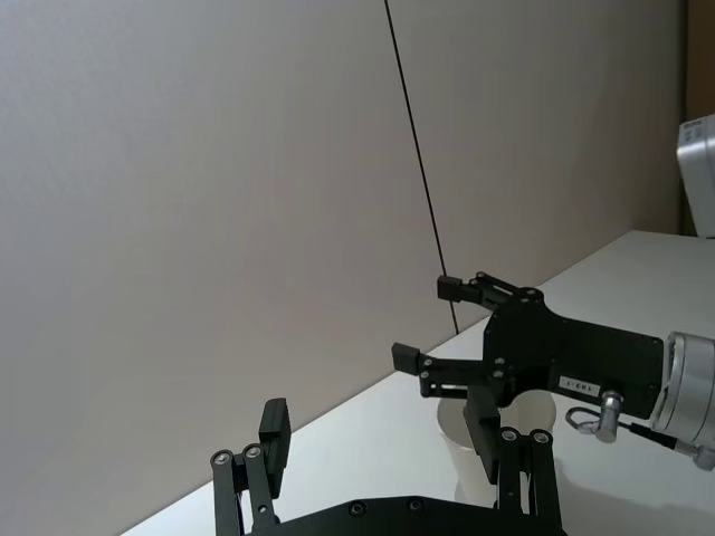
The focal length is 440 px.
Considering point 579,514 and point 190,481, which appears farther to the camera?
point 190,481

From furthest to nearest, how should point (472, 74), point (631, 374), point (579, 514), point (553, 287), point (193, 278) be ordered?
point (553, 287) > point (472, 74) > point (193, 278) > point (579, 514) > point (631, 374)

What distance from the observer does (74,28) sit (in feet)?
1.210

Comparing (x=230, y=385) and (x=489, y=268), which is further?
(x=489, y=268)

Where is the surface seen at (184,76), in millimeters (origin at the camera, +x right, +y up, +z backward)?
(-166, 176, -416)

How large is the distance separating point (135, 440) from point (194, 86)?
1.206 feet

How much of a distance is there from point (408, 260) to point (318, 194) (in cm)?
15.4

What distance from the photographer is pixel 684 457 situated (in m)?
0.376

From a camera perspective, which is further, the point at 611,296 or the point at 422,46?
the point at 611,296

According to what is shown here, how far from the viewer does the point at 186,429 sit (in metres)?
0.483

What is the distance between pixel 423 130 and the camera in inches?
21.73

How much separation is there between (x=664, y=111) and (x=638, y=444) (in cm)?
64.2

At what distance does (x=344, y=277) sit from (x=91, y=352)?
27.8 cm

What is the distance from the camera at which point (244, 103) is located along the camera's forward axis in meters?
0.447

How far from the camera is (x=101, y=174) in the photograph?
0.399 metres

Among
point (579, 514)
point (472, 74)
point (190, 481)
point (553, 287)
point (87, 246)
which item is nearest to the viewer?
point (579, 514)

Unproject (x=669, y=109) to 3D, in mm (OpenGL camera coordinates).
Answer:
(557, 272, -782)

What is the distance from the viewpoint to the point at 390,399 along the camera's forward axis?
54.8 cm

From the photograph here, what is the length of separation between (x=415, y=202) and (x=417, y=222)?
0.027 m

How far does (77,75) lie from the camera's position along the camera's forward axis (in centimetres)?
37.7

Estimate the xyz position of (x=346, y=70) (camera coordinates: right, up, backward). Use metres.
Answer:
(-0.014, 0.213, -0.491)

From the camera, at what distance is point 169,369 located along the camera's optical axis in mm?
463

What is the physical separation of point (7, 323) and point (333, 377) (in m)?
0.342
